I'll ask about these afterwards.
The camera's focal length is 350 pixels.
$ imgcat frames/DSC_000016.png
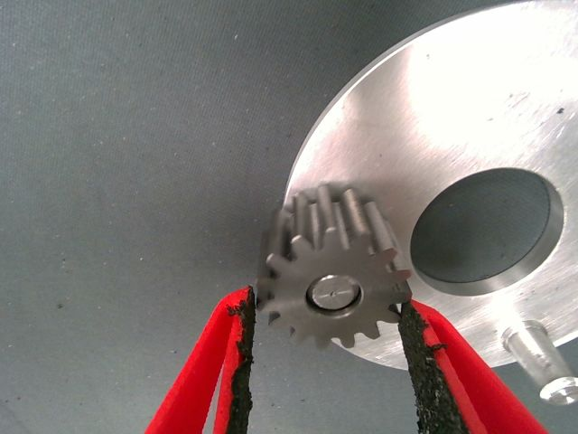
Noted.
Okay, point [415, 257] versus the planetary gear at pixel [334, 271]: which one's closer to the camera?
the planetary gear at pixel [334, 271]
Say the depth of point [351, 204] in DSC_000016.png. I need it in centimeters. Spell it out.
ten centimetres
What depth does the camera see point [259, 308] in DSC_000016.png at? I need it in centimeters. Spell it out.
nine centimetres
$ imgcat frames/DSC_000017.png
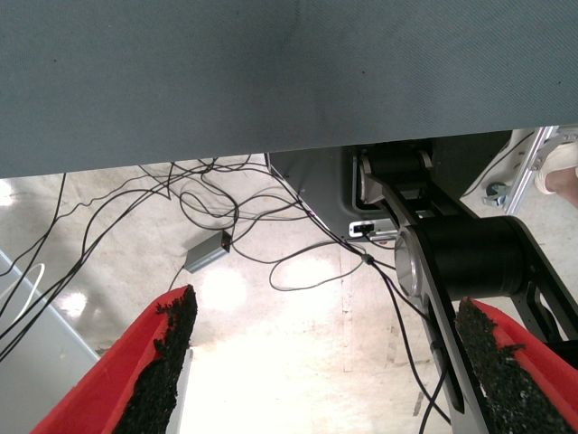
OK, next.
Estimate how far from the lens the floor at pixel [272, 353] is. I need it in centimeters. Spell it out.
two hundred four centimetres
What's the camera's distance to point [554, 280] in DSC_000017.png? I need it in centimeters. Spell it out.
forty-three centimetres
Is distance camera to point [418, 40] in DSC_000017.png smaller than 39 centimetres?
yes
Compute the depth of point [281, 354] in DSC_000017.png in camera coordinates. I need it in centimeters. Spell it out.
two hundred five centimetres
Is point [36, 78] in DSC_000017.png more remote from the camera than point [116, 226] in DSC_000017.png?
no
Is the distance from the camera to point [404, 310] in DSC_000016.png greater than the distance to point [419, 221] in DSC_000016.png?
no
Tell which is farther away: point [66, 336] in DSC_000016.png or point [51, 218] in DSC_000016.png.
point [66, 336] in DSC_000016.png
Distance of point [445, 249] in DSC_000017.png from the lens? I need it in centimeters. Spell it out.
forty-nine centimetres
